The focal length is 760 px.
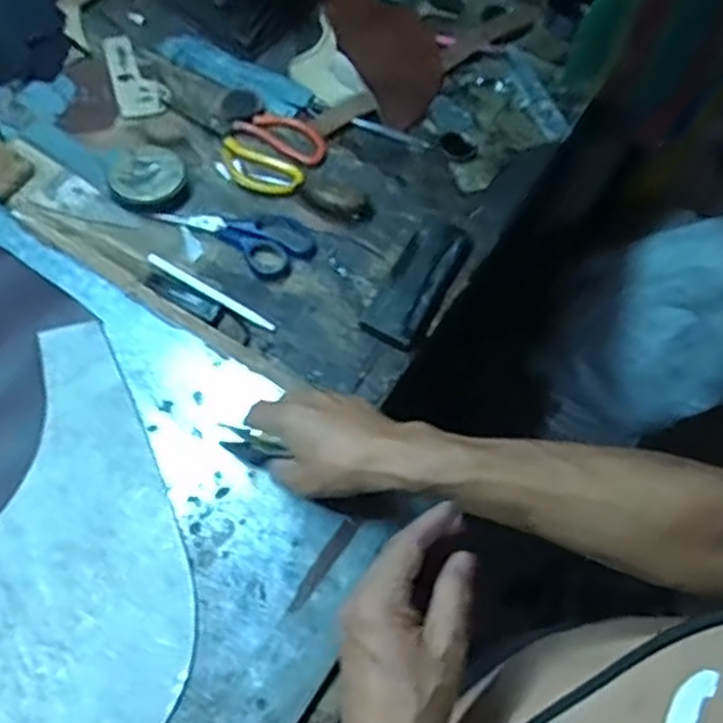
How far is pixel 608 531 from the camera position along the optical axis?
0.476 meters

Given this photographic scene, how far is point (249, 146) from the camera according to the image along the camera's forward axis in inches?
31.66

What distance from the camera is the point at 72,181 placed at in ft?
2.544

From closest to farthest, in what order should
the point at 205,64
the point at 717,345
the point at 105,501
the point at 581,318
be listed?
the point at 105,501, the point at 205,64, the point at 717,345, the point at 581,318

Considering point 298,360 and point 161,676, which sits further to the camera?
point 298,360

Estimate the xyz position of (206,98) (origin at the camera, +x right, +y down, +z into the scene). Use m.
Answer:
(-0.168, -0.285, 0.828)

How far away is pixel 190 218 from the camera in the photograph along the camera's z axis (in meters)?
0.761

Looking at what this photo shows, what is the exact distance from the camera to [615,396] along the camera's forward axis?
1260 millimetres

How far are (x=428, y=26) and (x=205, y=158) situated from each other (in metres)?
0.338

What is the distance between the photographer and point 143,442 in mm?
620

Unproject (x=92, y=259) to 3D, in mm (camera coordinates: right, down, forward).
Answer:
(-255, -97, 725)

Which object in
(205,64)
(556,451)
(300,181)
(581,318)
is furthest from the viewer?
(581,318)

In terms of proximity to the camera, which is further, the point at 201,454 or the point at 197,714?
the point at 201,454

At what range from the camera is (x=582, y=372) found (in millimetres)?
1265

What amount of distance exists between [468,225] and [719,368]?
581 millimetres

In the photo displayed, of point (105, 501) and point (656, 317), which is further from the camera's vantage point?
point (656, 317)

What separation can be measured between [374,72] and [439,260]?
26.9cm

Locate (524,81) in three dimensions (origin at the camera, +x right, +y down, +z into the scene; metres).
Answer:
(0.192, -0.330, 0.900)

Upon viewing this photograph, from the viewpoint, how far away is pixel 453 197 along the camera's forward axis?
81.7cm

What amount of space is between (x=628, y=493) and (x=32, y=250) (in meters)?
0.555

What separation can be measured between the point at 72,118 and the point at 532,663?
70.2 cm

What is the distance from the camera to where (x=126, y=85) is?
2.766 feet

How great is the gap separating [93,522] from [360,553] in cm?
20.7
